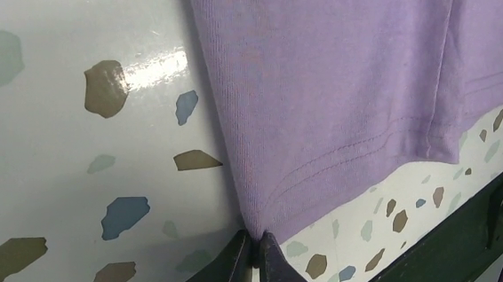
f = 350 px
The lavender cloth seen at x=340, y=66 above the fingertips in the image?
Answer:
Yes.
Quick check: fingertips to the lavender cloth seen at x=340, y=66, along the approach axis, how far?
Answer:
49 millimetres in the pointing direction.
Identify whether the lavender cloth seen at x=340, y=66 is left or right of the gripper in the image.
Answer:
I'd say right.
